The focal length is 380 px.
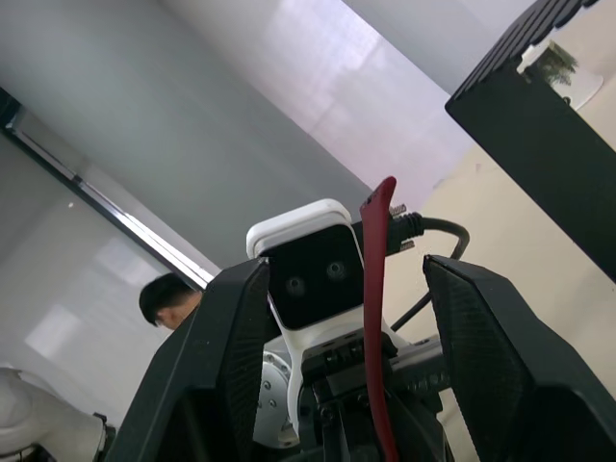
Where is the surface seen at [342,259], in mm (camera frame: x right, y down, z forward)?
(14, 12, 162)

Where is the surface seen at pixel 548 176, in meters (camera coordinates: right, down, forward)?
(0.120, -0.028, 0.188)

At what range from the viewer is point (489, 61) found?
0.173m

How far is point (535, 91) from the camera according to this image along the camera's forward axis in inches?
7.14

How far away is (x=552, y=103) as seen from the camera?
183 mm

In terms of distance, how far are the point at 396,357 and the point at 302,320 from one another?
0.044 m

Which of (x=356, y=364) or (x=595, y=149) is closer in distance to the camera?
(x=356, y=364)

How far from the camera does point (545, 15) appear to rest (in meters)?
0.147

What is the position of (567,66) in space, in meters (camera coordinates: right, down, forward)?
(0.324, -0.207, 0.467)

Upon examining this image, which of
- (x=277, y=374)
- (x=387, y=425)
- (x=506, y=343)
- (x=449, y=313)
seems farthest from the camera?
(x=277, y=374)

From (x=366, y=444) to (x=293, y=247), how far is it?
0.255ft

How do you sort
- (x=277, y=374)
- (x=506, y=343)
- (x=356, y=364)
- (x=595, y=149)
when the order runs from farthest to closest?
(x=277, y=374), (x=595, y=149), (x=356, y=364), (x=506, y=343)

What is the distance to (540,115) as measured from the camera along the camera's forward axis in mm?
184

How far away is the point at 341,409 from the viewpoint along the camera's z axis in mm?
127

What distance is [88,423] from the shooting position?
0.279 meters

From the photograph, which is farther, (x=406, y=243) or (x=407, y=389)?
(x=406, y=243)

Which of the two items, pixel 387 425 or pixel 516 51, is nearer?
pixel 387 425

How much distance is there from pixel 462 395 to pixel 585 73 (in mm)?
549

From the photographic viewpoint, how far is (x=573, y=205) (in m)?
0.190

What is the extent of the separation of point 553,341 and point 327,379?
0.095 meters

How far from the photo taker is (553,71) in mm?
473

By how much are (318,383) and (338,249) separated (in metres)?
0.054
